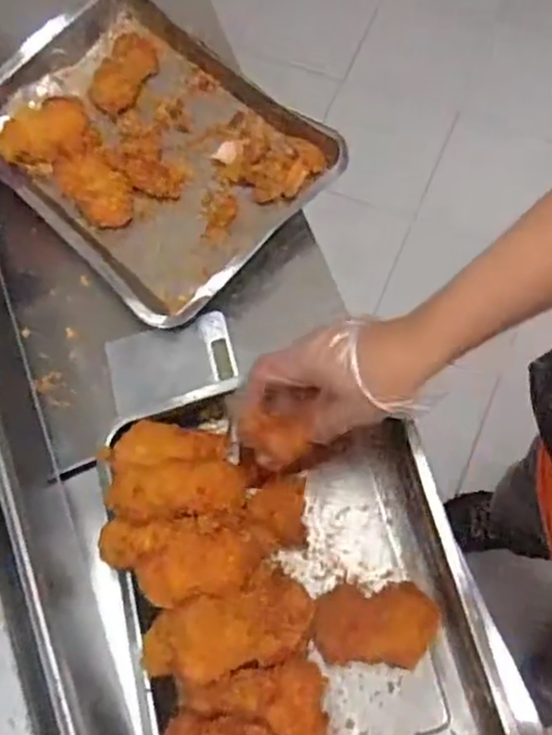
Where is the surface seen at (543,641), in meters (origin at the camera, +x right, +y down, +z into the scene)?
(0.484, 0.495, 1.264)

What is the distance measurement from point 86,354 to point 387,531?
14.03 inches

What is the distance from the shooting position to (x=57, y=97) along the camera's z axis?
85.2cm

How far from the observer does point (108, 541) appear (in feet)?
2.091

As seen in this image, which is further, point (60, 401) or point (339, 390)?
point (60, 401)

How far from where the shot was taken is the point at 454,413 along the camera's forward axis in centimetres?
138.2

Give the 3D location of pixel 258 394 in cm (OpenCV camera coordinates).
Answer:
(-1.4, 2.2, 58.8)

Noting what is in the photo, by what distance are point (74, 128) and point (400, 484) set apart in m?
0.545

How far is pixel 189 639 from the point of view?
0.580 metres

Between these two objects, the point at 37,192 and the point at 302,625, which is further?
the point at 37,192

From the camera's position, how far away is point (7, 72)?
851 millimetres

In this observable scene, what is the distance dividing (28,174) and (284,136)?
0.290m

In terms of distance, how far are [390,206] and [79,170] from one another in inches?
13.78

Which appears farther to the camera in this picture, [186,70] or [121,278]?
[186,70]

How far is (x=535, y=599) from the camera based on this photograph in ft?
4.228

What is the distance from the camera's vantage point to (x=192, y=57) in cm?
82.8

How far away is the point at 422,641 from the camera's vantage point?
1.986 feet

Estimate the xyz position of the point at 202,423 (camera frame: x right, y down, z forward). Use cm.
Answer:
(-7.1, 5.5, 71.1)

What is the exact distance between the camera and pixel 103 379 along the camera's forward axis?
29.93 inches

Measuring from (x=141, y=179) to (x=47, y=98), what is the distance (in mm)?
161

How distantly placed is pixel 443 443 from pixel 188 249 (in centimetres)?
79.7

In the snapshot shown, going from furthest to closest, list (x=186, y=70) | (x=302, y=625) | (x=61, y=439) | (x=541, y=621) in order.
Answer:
(x=541, y=621) > (x=186, y=70) > (x=61, y=439) > (x=302, y=625)

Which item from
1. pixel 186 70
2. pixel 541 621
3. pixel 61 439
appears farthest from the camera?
pixel 541 621
